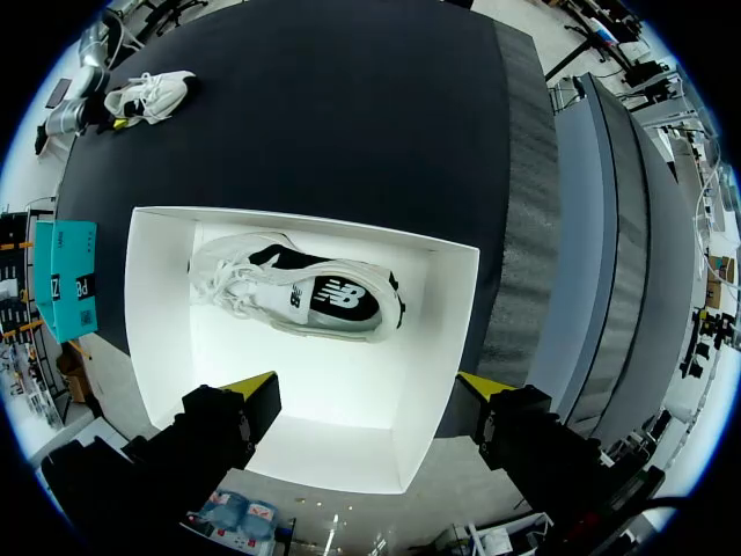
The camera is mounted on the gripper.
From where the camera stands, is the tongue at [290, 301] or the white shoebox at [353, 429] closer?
the tongue
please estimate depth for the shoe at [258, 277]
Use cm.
about 24.3 centimeters
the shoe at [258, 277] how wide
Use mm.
about 87 millimeters
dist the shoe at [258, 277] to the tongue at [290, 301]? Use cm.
about 4.4 centimeters
